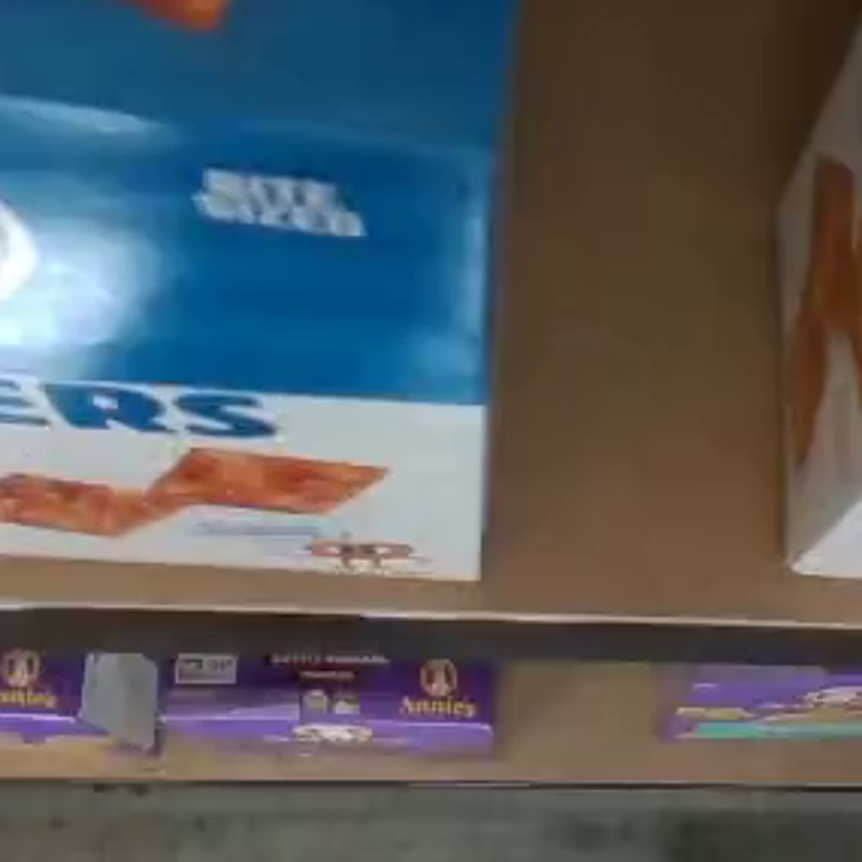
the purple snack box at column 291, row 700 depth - 30.3 inches
